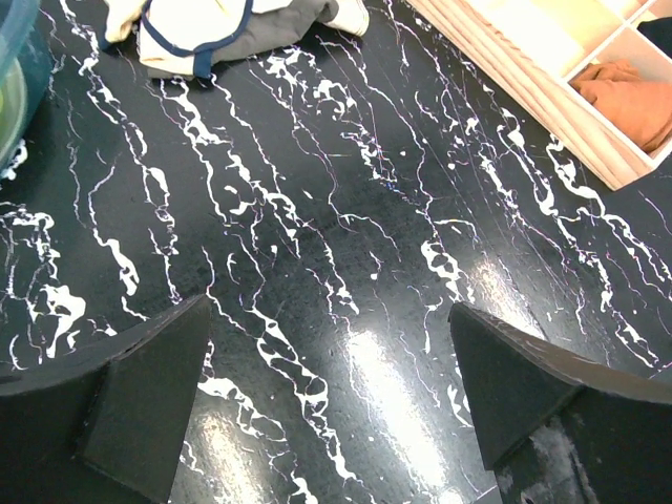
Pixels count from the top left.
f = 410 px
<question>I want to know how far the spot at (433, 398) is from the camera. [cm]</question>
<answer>Estimated at 34.0 cm.</answer>
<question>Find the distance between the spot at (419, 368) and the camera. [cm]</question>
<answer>Around 34.5 cm.</answer>
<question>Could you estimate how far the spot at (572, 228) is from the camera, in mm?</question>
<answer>I'd say 394 mm.</answer>
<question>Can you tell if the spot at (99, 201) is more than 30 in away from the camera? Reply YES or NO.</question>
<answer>NO</answer>
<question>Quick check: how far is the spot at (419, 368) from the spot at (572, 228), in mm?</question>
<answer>206 mm or so.</answer>
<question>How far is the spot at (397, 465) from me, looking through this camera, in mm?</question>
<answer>Looks like 323 mm.</answer>
